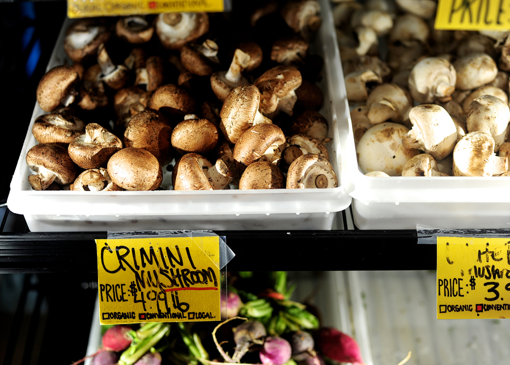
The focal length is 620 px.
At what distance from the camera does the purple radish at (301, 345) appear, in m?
0.773 metres
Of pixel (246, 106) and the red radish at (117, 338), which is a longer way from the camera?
the red radish at (117, 338)
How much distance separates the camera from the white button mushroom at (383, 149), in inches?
25.9 inches
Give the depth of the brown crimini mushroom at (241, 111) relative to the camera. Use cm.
60.6 centimetres
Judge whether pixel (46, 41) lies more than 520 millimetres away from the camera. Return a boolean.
true
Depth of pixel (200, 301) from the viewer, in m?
0.575 metres
